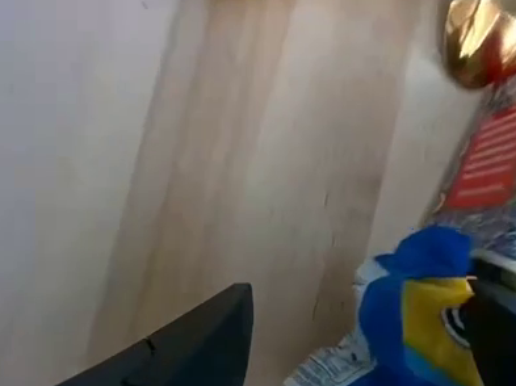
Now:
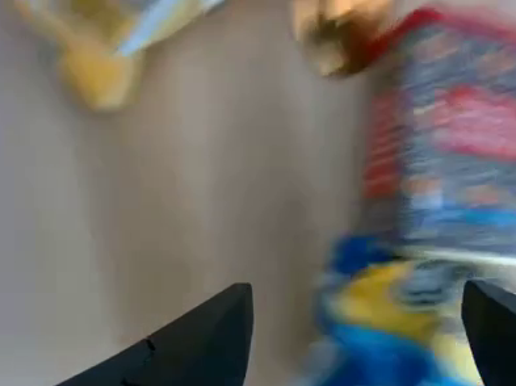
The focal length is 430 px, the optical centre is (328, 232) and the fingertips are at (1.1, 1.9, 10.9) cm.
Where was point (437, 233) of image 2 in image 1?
out of view
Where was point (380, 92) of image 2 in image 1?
[500, 109]
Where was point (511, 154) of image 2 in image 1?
out of view
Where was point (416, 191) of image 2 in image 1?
out of view
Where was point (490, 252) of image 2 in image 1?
out of view
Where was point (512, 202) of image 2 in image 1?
out of view
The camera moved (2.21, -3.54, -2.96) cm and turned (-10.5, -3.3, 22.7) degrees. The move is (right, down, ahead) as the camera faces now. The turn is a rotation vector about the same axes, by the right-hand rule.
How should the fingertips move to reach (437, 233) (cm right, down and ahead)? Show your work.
Same point in image 1: out of view, so can't triangulate
Depth by eye ≈ 13.5 cm
Right of the camera = (x - centre x) * depth / focal length = (437 - 328) * 13.5 / 430 = 3.4 cm
Down from the camera = (y - centre y) * depth / focal length = (233 - 232) * 13.5 / 430 = 0.0 cm
From the fingertips = (right, down, depth) - fingertips = (3.4, 0.0, 13.5) - (1.1, 1.9, 10.9) = (2.3, -1.9, 2.6) cm
If I closed now, would that point be between the fingertips? no
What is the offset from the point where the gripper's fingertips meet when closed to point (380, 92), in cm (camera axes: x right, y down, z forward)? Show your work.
Same point in image 1: (500, 109)
Lens distortion: small
Corrected for the turn = (500, 109) rotated by (10.5, 3.3, -22.7) degrees = (461, -55)
Disparity in y = -55 - 92 = -147 px
Pixels from centre = -55 - 232 = -287 px
Depth = (focal length * move down - pixels from centre * move ahead) / disparity = (430 * (-3.54) - (-287) * (-2.96)) / (-147) = (-1522.2 - 849.52) / (-147) = -2371.72 / (-147) = 16.1 cm
Right of the camera = (x - centre x) * depth / focal length = (380 - 328) * 16.1 / 430 = 1.9 cm
Down from the camera = (y - centre y) * depth / focal length = (92 - 232) * 16.1 / 430 = -5.2 cm
From the fingertips = (right, down, depth) - fingertips = (1.9, -5.2, 16.1) - (1.1, 1.9, 10.9) = (0.8, -7.1, 5.2) cm
If I closed now, would that point be between the fingertips? no
